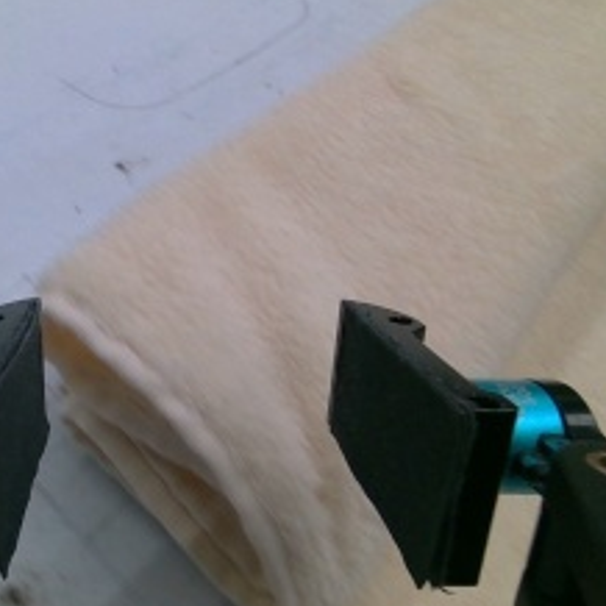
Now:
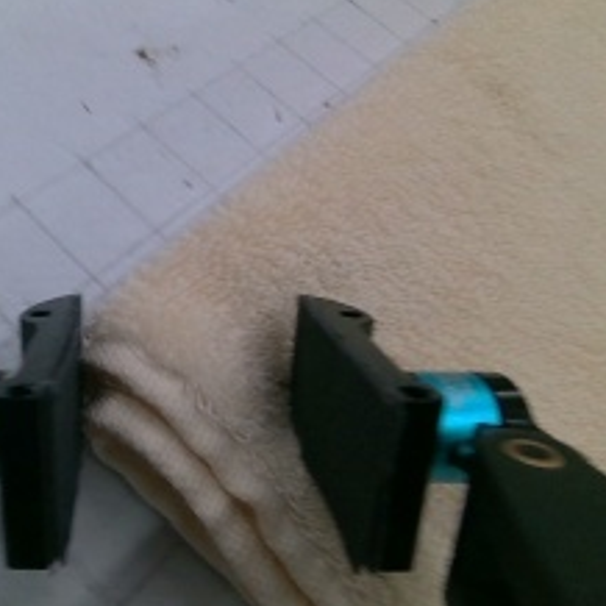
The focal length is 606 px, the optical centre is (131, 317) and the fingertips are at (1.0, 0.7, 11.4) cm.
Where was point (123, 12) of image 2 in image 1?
[109, 136]
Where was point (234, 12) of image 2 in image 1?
[193, 128]
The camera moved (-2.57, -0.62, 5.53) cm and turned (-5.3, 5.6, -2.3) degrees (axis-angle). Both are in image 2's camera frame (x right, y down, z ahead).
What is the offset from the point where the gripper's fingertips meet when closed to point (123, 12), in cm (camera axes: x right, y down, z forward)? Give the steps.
Match in image 1: (109, 136)
Lens distortion: small
Corrected for the turn = (109, 136) rotated by (5.3, -5.6, 2.3) degrees = (56, 69)
Parallax in x = 56 - 123 = -67 px
Pixels from centre = 56 - 131 = -75 px
Depth = (focal length · move right - pixels from centre · move ahead) / parallax = (606 · (-2.57) - (-75) · 5.53) / (-67) = (-1557.42 - (-414.75)) / (-67) = -1142.67 / (-67) = 17.1 cm
Right of the camera = (x - centre x) · depth / focal length = (123 - 131) · 17.1 / 606 = -0.2 cm
Down from the camera = (y - centre y) · depth / focal length = (12 - 317) · 17.1 / 606 = -8.6 cm
Offset = (right, down, depth) - fingertips = (-0.2, -8.6, 17.1) - (1.0, 0.7, 11.4) = (-1.2, -9.3, 5.7) cm
Between the fingers? no
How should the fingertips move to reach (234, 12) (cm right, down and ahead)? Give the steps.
Match in image 1: (193, 128)
Lens distortion: small
Corrected for the turn = (193, 128) rotated by (5.3, -5.6, 2.3) degrees = (143, 67)
Parallax in x = 143 - 234 = -91 px
Pixels from centre = 143 - 131 = 12 px
Depth = (focal length · move right - pixels from centre · move ahead) / parallax = (606 · (-2.57) - 12 · 5.53) / (-91) = (-1557.42 - 66.36) / (-91) = -1623.78 / (-91) = 17.8 cm
Right of the camera = (x - centre x) · depth / focal length = (234 - 131) · 17.8 / 606 = 3.0 cm
Down from the camera = (y - centre y) · depth / focal length = (12 - 317) · 17.8 / 606 = -9.0 cm
Offset = (right, down, depth) - fingertips = (3.0, -9.0, 17.8) - (1.0, 0.7, 11.4) = (2.0, -9.7, 6.4) cm
Between the fingers? no
